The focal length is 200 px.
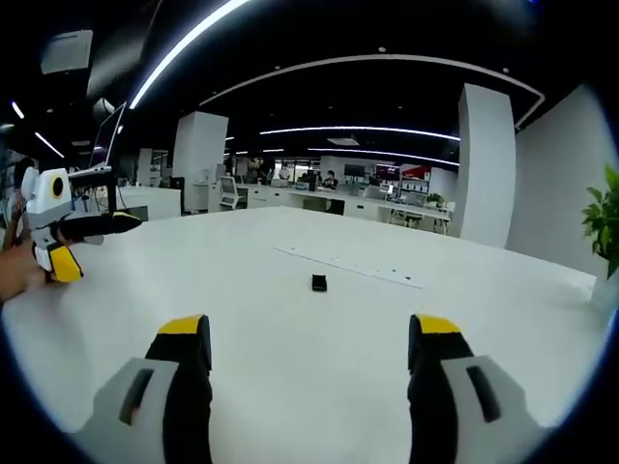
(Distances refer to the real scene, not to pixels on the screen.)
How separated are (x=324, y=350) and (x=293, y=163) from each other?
5.08 m

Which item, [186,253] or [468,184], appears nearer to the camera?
[186,253]

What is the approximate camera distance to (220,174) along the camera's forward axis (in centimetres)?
379.3

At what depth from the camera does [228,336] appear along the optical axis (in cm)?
16.2

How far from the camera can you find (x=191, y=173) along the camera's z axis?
4.07 m

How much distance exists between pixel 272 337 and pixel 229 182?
3598mm

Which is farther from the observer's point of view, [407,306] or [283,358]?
[407,306]

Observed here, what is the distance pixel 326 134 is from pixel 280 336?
16.900ft

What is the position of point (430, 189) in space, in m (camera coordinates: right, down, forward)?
(3.129, -1.076, 4.514)

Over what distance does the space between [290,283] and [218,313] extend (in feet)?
0.38

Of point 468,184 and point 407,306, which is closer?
point 407,306

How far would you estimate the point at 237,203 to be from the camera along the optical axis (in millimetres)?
3432

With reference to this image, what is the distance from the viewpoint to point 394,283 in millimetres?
300

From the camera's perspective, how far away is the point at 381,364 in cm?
14.2

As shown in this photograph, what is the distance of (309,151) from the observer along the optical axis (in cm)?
479.9

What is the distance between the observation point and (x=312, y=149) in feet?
15.67

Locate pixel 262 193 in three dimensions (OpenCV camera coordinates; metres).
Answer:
(-0.713, -0.584, 3.055)

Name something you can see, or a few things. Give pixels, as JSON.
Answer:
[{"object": "pillar", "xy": [485, 165]}]
